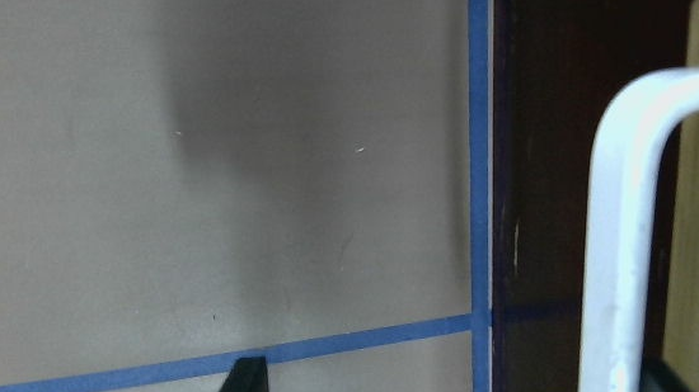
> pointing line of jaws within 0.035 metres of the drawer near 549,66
no
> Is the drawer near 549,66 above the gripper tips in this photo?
Yes.
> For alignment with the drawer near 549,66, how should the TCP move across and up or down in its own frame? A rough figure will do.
Move the gripper 0.05 metres to the right and 0.07 metres up.
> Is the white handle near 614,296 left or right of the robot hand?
That's right.
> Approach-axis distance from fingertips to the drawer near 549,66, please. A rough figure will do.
About 0.10 metres.
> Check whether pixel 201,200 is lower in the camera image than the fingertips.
No.
